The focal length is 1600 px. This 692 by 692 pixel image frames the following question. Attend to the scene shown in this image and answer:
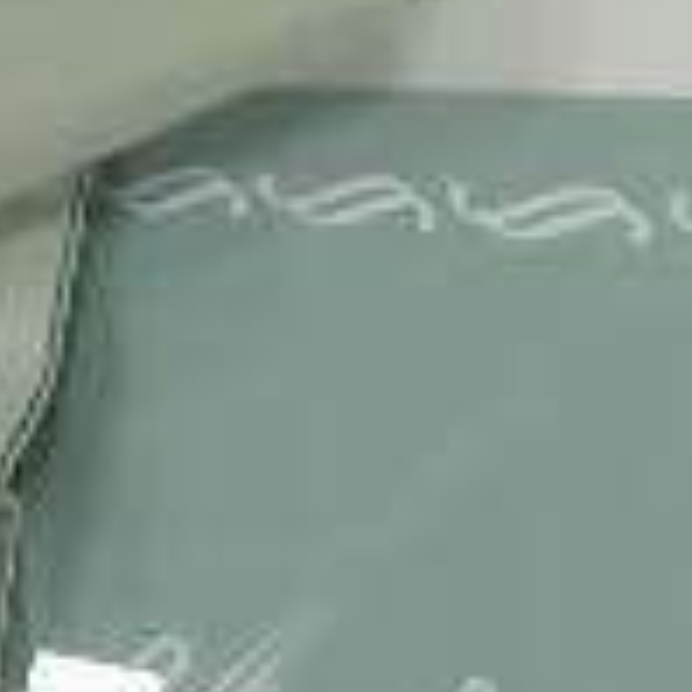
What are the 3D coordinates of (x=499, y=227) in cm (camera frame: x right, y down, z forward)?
(2.6, -2.0, 27.9)

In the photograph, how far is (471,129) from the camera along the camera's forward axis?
10.82 inches

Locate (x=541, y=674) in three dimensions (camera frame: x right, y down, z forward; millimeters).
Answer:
(37, 63, 306)

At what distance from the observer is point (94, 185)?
12.05 inches

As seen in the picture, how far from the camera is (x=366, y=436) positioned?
0.995 ft

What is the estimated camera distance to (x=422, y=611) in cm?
31.2

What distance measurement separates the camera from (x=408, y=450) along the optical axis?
30.0 cm

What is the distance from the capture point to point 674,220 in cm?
26.8

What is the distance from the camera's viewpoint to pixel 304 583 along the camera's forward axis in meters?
0.320

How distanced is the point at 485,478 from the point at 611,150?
65 mm

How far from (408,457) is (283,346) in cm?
3.2

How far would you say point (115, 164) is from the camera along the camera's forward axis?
0.998ft

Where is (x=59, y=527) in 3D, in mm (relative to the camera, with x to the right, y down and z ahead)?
(-62, 39, 340)

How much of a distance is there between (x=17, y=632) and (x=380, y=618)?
0.298ft

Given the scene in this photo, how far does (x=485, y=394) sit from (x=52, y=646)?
12.4 centimetres

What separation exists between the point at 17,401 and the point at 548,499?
11.3cm

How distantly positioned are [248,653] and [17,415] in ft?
0.228

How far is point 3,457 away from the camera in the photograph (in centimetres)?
33.5
